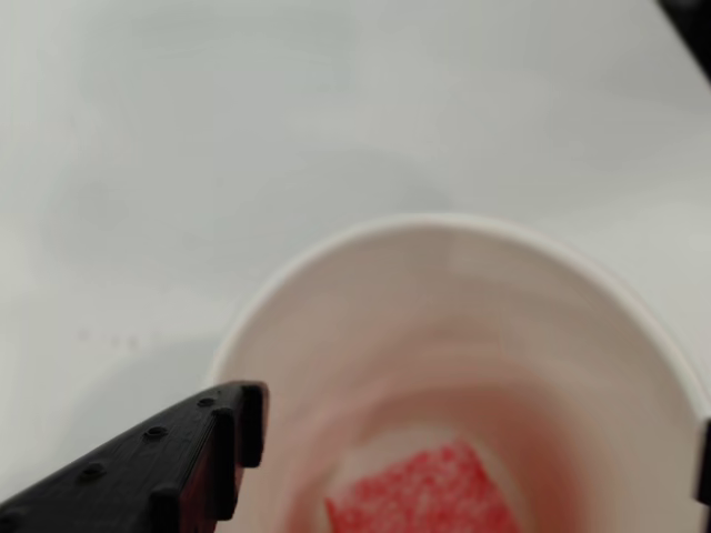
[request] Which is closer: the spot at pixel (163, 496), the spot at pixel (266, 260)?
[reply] Weighing the spot at pixel (163, 496) against the spot at pixel (266, 260) for camera distance, the nearer is the spot at pixel (163, 496).
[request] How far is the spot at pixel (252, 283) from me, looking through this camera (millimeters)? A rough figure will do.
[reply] The distance from the camera to the spot at pixel (252, 283) is 214 mm.
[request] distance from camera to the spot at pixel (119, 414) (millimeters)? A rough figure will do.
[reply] By my estimate, the spot at pixel (119, 414) is 196 mm from the camera.
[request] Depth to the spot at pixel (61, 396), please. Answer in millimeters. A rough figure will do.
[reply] From where the picture was taken, the spot at pixel (61, 396) is about 198 mm away.
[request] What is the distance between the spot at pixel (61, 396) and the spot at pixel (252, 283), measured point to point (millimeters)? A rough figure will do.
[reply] As the crow flies, the spot at pixel (61, 396) to the spot at pixel (252, 283) is 63 mm.
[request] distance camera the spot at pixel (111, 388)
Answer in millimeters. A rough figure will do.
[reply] The range from the camera to the spot at pixel (111, 388) is 200 mm.
